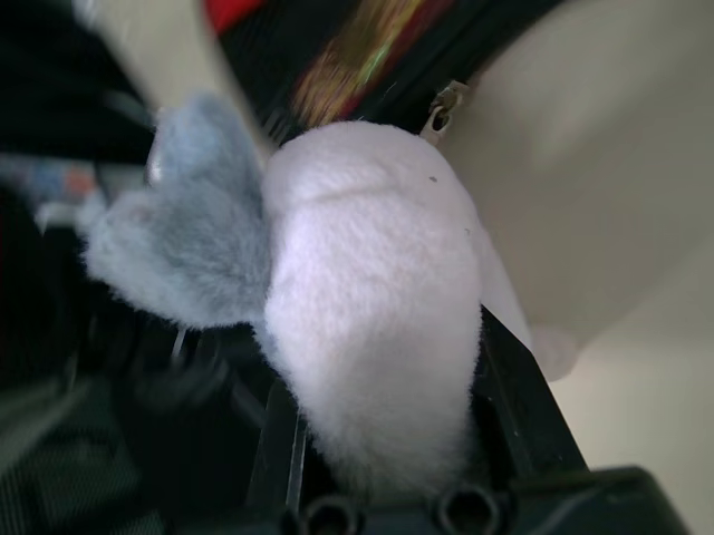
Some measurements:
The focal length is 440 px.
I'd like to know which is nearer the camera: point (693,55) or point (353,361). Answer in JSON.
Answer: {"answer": "point (353,361)"}
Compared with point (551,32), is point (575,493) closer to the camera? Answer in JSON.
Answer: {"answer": true}
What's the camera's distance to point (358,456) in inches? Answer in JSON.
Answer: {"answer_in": 2.3}
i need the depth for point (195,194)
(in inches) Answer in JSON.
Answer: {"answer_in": 2.1}
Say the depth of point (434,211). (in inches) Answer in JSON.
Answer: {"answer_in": 2.4}
